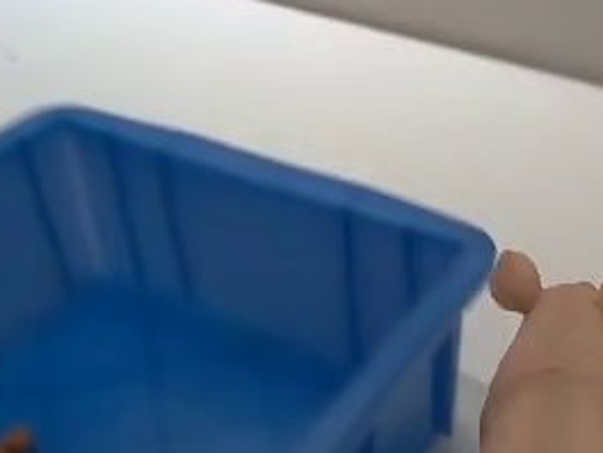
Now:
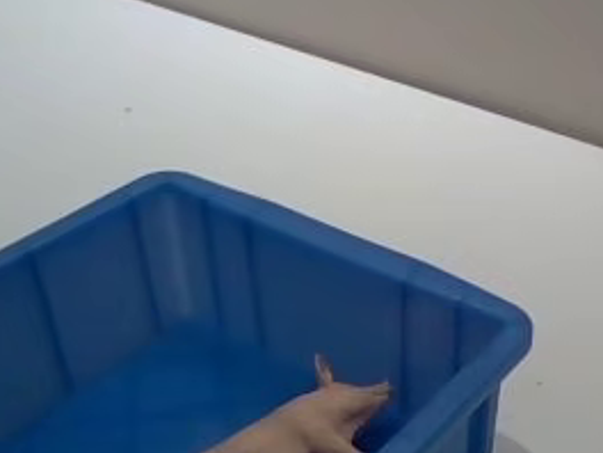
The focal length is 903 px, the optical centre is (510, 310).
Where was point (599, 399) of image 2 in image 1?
hidden
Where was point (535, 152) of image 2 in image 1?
[469, 79]
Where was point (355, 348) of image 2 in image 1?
[294, 290]
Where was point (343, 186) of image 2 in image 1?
[264, 124]
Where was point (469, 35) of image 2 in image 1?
out of view
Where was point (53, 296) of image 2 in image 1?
out of view
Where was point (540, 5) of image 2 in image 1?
out of view
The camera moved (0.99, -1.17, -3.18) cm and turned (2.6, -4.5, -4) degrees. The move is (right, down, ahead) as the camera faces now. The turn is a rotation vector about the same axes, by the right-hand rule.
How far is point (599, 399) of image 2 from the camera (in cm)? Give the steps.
Match in image 1: hidden, so can't triangulate
Depth ≈ 38.7 cm
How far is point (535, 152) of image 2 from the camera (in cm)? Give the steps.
Match in image 1: (469, 79)
Lens distortion: small
Without the rotation = (469, 79) rotated by (-2.6, 4.5, 4) degrees = (555, 122)
Disparity in y = 122 - 152 = -30 px
Pixels from centre = 122 - 310 = -188 px
Depth = (focal length · move down - pixels from centre · move ahead) / disparity = (903 · (-1.17) - (-188) · (-3.18)) / (-30) = (-1056.51 - 597.84) / (-30) = -1654.35 / (-30) = 55.1 cm
